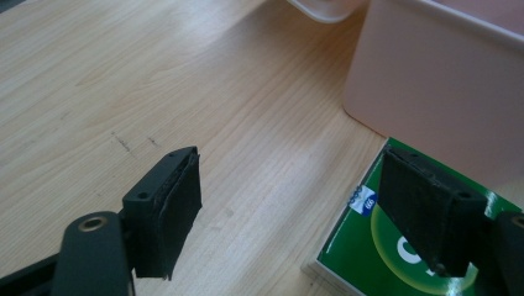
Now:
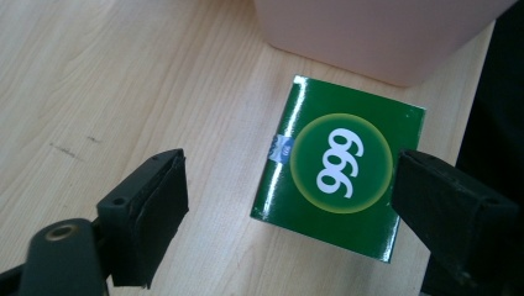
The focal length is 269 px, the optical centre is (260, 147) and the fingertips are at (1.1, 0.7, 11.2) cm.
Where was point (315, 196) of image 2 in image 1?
[395, 263]
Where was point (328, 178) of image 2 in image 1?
[410, 246]
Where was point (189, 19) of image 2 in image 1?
[277, 69]
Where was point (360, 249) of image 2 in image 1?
out of view
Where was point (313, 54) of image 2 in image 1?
[385, 131]
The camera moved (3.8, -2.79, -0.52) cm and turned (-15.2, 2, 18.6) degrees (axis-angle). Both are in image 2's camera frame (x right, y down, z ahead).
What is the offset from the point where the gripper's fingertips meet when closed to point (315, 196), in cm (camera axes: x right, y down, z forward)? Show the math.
Same point in image 1: (395, 263)
Lens distortion: small
Corrected for the turn = (395, 263) rotated by (15.2, -2, -18.6) degrees = (394, 142)
Disparity in x = 394 − 315 = 79 px
Pixels from centre = 394 − 260 = 134 px
Depth = (focal length × move right − pixels from centre × move ahead) ÷ disparity = (269 × 3.8 − 134 × (-0.52)) ÷ 79 = (1022.2 − (-69.68)) ÷ 79 = 1091.88 ÷ 79 = 13.8 cm
Right of the camera = (x − centre x) × depth ÷ focal length = (315 − 260) × 13.8 ÷ 269 = 2.8 cm
Down from the camera = (y − centre y) × depth ÷ focal length = (196 − 147) × 13.8 ÷ 269 = 2.5 cm
Offset = (right, down, depth) − fingertips = (2.8, 2.5, 13.8) − (1.1, 0.7, 11.2) = (1.7, 1.8, 2.6) cm
Between the fingers? no
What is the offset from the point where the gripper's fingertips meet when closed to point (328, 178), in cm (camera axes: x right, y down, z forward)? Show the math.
Same point in image 1: (410, 246)
Lens distortion: small
Corrected for the turn = (410, 246) rotated by (15.2, -2, -18.6) degrees = (404, 123)
Disparity in x = 404 − 328 = 76 px
Pixels from centre = 404 − 260 = 144 px
Depth = (focal length × move right − pixels from centre × move ahead) ÷ disparity = (269 × 3.8 − 144 × (-0.52)) ÷ 76 = (1022.2 − (-74.88)) ÷ 76 = 1097.08 ÷ 76 = 14.4 cm
Right of the camera = (x − centre x) × depth ÷ focal length = (328 − 260) × 14.4 ÷ 269 = 3.6 cm
Down from the camera = (y − centre y) × depth ÷ focal length = (178 − 147) × 14.4 ÷ 269 = 1.7 cm
Offset = (right, down, depth) − fingertips = (3.6, 1.7, 14.4) − (1.1, 0.7, 11.2) = (2.5, 1.0, 3.2) cm
Between the fingers? no
